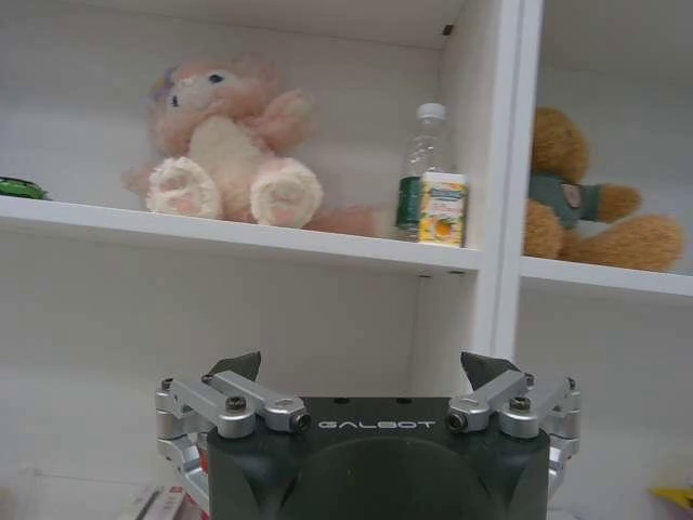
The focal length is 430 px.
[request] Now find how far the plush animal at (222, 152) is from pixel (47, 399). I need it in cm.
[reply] 42
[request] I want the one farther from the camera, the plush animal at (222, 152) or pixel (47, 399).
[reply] pixel (47, 399)
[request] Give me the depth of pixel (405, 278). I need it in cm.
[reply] 61
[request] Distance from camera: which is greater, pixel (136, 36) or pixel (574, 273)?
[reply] pixel (136, 36)
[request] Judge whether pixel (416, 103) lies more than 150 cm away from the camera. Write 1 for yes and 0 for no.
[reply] 0
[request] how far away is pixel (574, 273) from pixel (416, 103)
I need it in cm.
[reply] 36
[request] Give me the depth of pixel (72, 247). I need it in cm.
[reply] 59
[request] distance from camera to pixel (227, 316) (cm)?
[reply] 60
